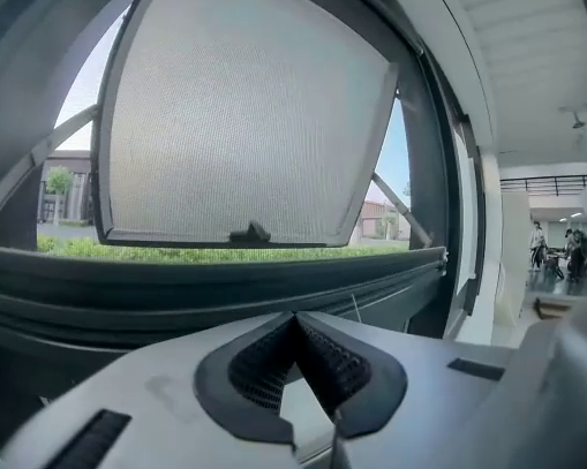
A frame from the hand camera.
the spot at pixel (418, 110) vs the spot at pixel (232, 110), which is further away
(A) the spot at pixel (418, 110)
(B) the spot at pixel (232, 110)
A
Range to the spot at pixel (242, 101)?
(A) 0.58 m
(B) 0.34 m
B
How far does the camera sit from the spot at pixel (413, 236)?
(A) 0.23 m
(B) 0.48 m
B
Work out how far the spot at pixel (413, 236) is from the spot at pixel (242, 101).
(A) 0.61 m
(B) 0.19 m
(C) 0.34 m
A
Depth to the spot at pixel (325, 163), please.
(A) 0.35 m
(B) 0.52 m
B
